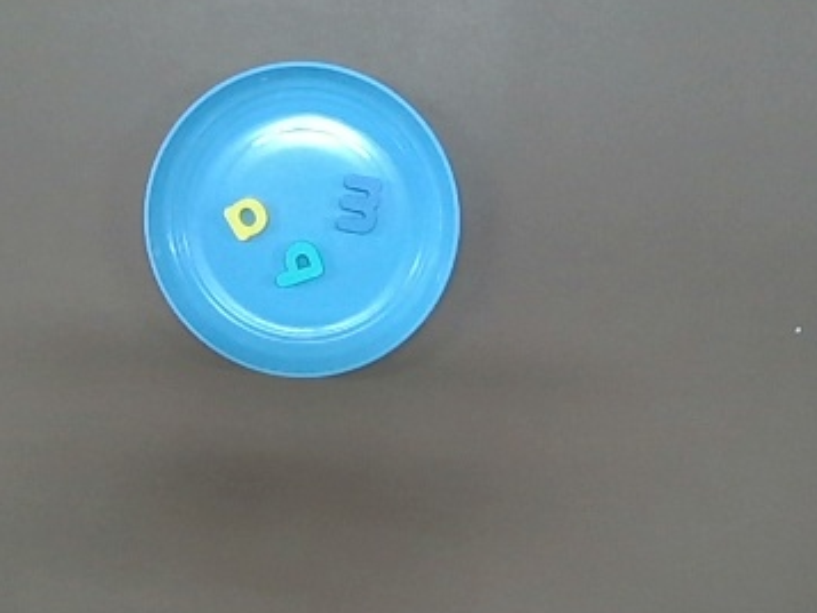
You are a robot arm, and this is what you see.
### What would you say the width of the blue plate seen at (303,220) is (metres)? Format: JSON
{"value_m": 0.20}

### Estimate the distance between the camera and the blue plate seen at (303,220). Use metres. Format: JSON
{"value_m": 0.57}

